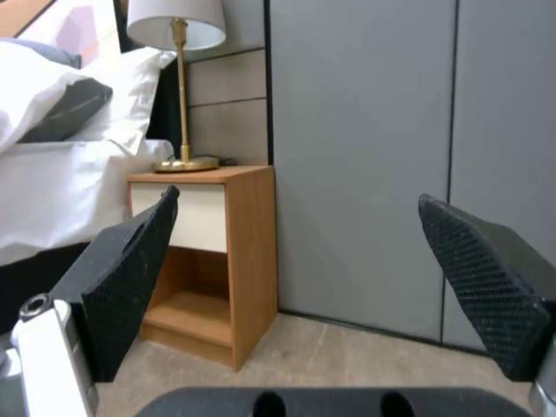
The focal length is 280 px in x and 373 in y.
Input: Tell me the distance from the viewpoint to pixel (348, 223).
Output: Somewhere near 894 millimeters.
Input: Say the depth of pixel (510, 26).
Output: I'd say 666 millimeters.
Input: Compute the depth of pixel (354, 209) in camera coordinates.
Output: Depth: 882 millimeters.
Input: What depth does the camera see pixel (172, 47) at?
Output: Depth: 961 millimeters.
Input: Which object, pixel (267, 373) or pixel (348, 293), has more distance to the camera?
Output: That's pixel (348, 293).
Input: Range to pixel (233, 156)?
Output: 1053 millimeters.
